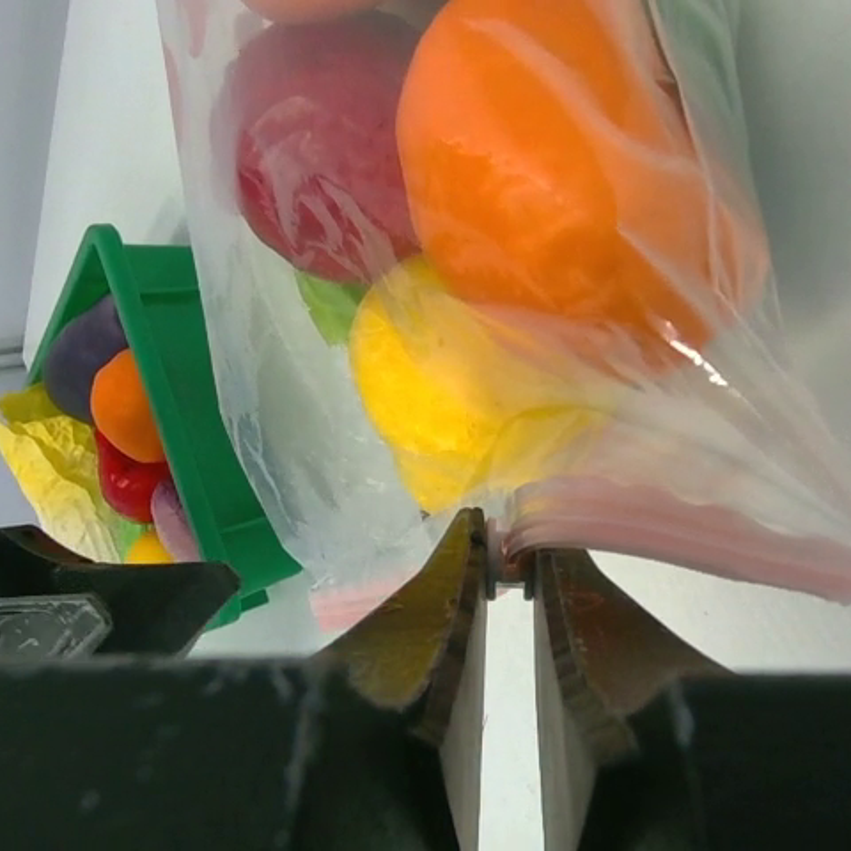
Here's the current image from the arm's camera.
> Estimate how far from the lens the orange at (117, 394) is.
0.451 metres
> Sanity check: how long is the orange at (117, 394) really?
0.059 metres
